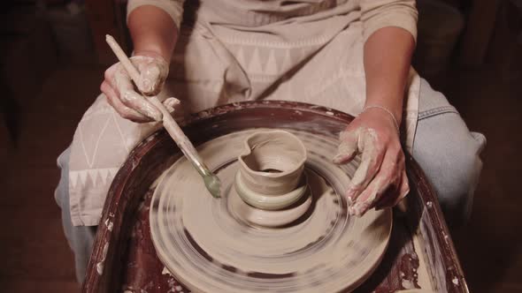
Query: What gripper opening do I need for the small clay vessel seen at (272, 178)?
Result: About 9.5 centimetres
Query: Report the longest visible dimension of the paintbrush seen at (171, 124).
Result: About 26.8 centimetres
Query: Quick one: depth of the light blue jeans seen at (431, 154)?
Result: About 117.4 centimetres
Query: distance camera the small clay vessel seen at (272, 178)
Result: About 100.2 centimetres
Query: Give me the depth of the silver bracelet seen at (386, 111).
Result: About 111.8 centimetres
